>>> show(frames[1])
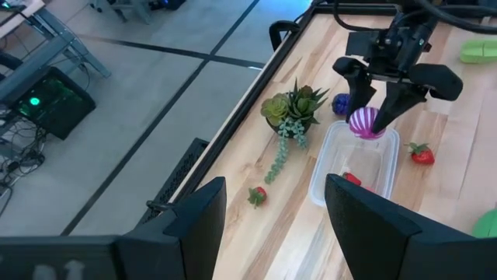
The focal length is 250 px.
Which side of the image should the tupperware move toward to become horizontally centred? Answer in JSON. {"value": "left"}
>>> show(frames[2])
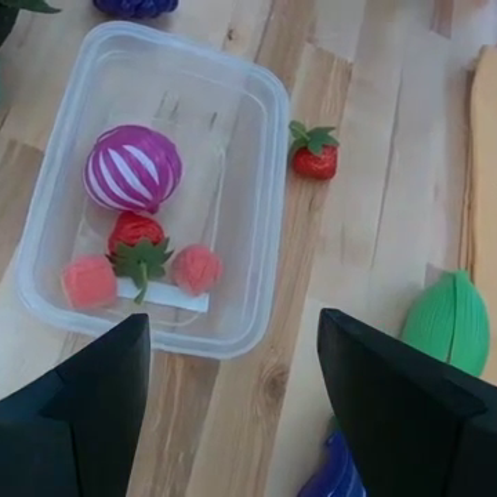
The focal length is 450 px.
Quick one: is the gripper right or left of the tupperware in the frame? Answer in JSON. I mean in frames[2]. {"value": "right"}
